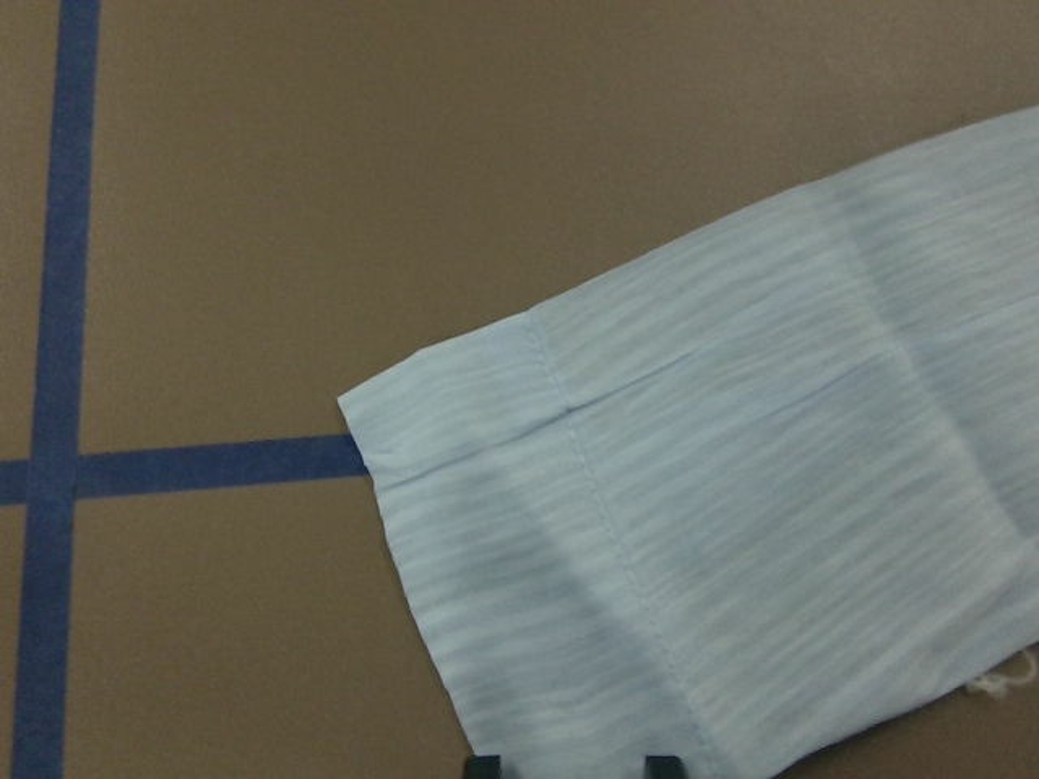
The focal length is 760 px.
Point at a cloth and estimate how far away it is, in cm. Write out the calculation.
Position in the image: (708, 503)
Edges: (673, 242), (881, 717)
Size in the image = √((881 - 673)² + (717 - 242)²) = 519 px
True size ≈ 11.8 cm
Depth = focal length × true size / size in the image = 760 × 11.8 / 519 = 17.3 cm
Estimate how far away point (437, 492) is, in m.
0.169
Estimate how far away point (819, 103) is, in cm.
20.6
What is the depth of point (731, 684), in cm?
16.2
